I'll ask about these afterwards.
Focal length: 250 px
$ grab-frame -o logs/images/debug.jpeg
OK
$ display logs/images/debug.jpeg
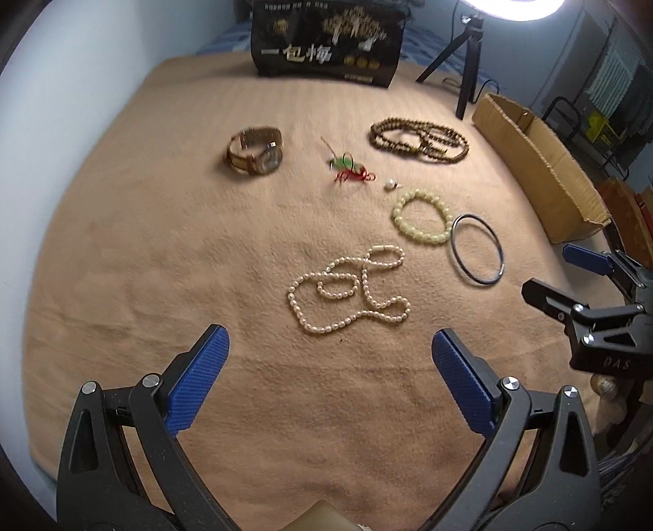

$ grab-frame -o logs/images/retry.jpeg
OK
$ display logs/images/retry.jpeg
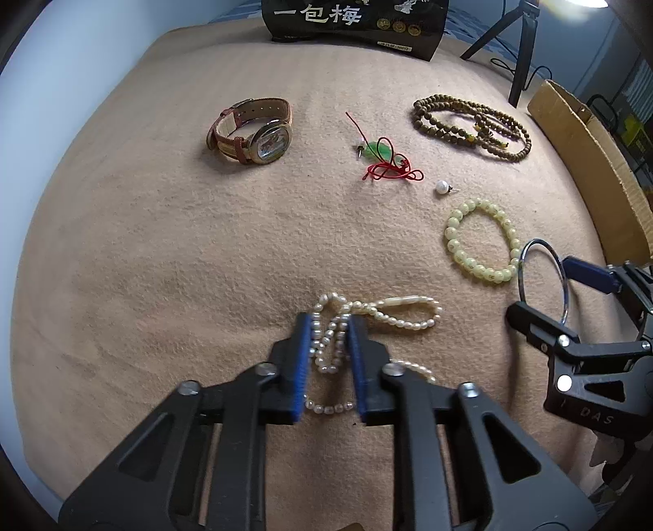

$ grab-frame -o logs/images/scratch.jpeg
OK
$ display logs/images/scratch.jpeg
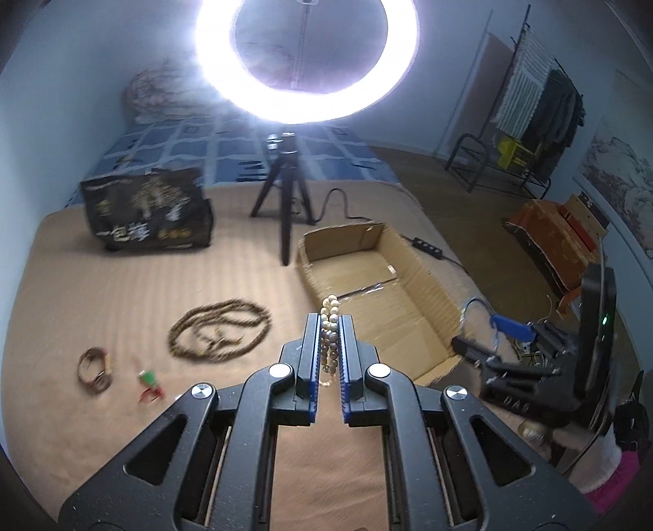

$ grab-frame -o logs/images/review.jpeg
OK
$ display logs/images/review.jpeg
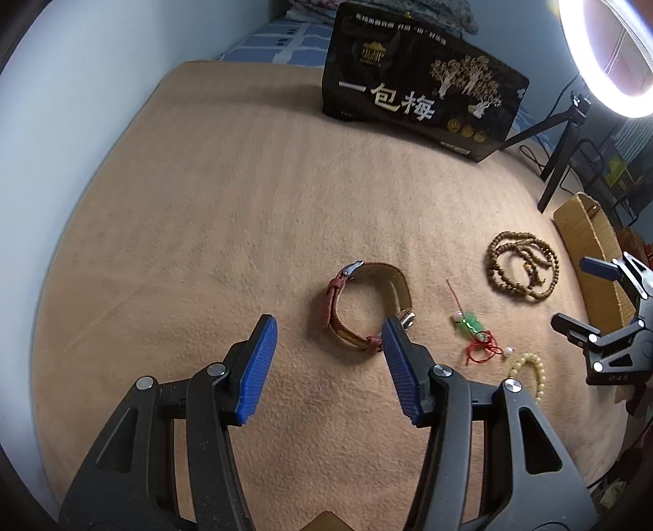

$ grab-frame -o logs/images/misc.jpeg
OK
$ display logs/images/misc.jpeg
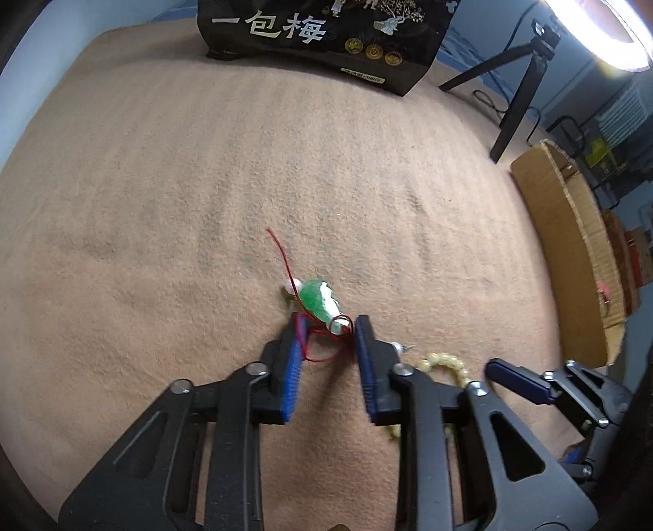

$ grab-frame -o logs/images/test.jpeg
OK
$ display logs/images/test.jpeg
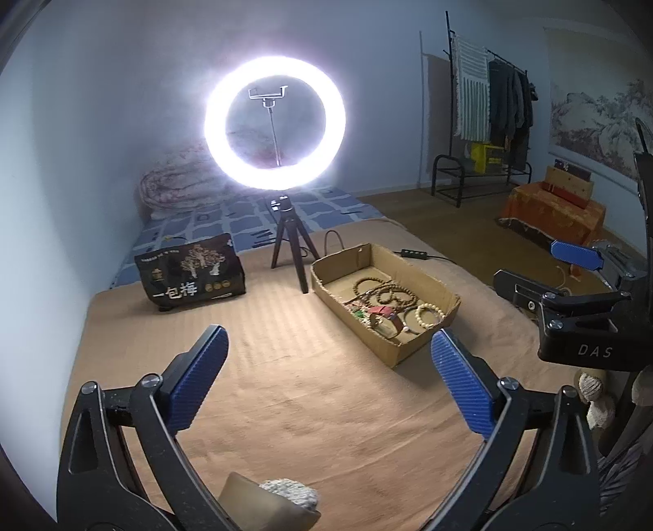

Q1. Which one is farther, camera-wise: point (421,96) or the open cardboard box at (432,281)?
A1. point (421,96)

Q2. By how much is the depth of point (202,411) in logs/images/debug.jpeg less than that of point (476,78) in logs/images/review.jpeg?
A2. 0.056 m

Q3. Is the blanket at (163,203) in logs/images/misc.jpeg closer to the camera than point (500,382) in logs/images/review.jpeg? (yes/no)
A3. yes

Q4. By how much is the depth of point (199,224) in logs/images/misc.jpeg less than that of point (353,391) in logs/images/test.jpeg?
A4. 0.206 m

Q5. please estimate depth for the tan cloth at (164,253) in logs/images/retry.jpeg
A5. approx. 0.130 m

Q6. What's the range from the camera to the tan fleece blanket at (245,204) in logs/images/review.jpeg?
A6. approx. 0.190 m

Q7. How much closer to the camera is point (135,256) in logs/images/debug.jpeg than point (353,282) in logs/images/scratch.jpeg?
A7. 0.226 m

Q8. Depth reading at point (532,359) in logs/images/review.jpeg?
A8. approx. 0.165 m

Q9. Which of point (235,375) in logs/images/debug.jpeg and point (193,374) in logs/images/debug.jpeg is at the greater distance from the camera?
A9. point (235,375) in logs/images/debug.jpeg

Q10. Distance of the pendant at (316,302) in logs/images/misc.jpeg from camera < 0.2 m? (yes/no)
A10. yes

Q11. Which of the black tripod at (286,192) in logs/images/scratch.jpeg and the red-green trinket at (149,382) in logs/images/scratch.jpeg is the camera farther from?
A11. the black tripod

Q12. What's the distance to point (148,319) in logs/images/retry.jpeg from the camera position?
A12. approx. 0.116 m

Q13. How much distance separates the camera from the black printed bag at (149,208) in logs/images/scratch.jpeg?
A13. approx. 0.315 m

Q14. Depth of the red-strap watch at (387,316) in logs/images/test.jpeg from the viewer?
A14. approx. 0.377 m

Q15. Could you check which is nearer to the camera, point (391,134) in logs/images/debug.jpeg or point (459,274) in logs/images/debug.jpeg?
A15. point (459,274) in logs/images/debug.jpeg

